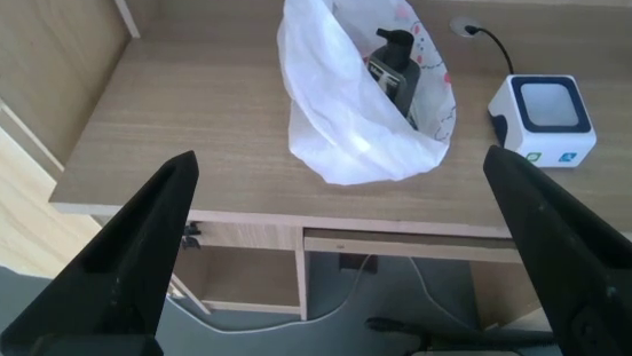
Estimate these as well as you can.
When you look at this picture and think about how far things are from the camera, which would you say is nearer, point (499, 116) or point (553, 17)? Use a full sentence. Between point (499, 116) and point (553, 17), the one closer to the camera is point (499, 116).
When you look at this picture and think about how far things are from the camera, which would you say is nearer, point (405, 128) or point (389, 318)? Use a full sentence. Between point (405, 128) and point (389, 318), the one closer to the camera is point (405, 128).
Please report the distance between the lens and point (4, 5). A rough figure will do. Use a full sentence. The distance from the camera to point (4, 5) comes out to 42cm.
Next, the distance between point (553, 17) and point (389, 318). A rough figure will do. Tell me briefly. Taking depth into account, point (553, 17) and point (389, 318) are 82cm apart.
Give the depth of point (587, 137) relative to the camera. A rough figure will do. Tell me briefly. Point (587, 137) sits 48cm from the camera.
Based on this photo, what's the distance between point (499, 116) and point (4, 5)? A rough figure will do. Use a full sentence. The segment joining point (499, 116) and point (4, 5) has a length of 62cm.
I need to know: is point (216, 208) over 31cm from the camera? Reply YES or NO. YES
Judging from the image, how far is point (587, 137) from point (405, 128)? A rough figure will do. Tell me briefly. Point (405, 128) lies at a distance from point (587, 137) of about 22cm.
